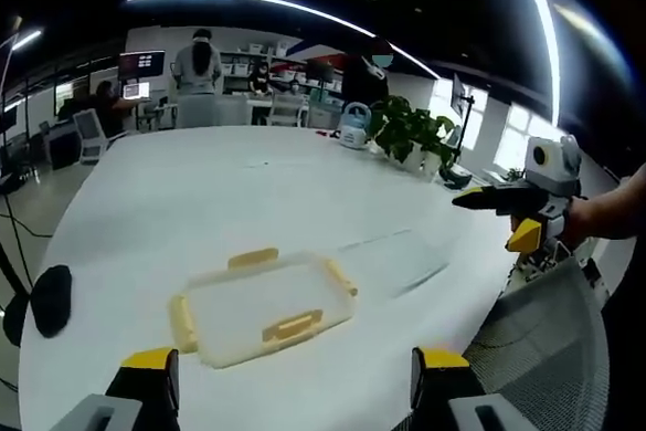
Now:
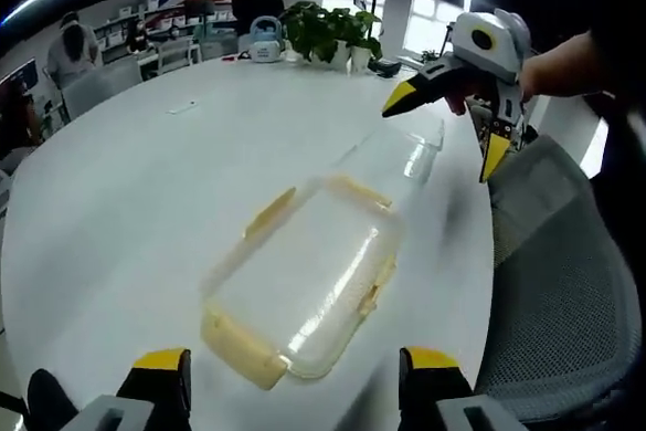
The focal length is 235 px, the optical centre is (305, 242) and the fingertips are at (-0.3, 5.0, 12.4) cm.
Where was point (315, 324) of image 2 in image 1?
[234, 337]
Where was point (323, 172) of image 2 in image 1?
[320, 251]
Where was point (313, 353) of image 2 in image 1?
[219, 352]
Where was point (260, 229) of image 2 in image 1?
[239, 266]
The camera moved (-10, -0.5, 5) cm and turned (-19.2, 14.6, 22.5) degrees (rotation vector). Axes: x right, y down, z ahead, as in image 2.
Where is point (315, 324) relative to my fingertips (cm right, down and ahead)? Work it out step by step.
Match in image 1: (234, 337)
Lens distortion: small
With the camera's turn undone = (234, 337) rotated by (19.2, -14.6, -22.5) degrees = (202, 291)
Parallax in x = 202 - 315 = -113 px
Pixels from centre = 202 - 305 = -103 px
Depth = (focal length × move right - pixels from centre × move ahead) / parallax = (235 × (-10) - (-103) × 5) / (-113) = (-2350 - (-515)) / (-113) = -1835 / (-113) = 16.2 cm
Right of the camera ≈ 0.7 cm
Down from the camera ≈ 6.0 cm
From the fingertips = (right, down, depth) - fingertips = (0.7, 6.0, 16.2) - (-0.3, 5.0, 12.4) = (1.0, 1.0, 3.8) cm
Is that point where the fingertips would close? no
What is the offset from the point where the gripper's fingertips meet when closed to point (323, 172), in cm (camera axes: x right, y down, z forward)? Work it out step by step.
Match in image 1: (320, 251)
Lens distortion: small
With the camera's turn undone = (320, 251) rotated by (19.2, -14.6, -22.5) degrees = (246, 177)
Parallax in x = 246 - 323 = -77 px
Pixels from centre = 246 - 305 = -59 px
Depth = (focal length × move right - pixels from centre × move ahead) / parallax = (235 × (-10) - (-59) × 5) / (-77) = (-2350 - (-295)) / (-77) = -2055 / (-77) = 26.7 cm
Right of the camera = (x - centre x) × depth / focal length = (323 - 305) × 26.7 / 235 = 2.0 cm
Down from the camera = (y - centre y) × depth / focal length = (172 - 242) × 26.7 / 235 = -8.0 cm
From the fingertips = (right, down, depth) - fingertips = (2.0, -8.0, 26.7) - (-0.3, 5.0, 12.4) = (2.3, -13.0, 14.3) cm
Is that point where the fingertips would close? no
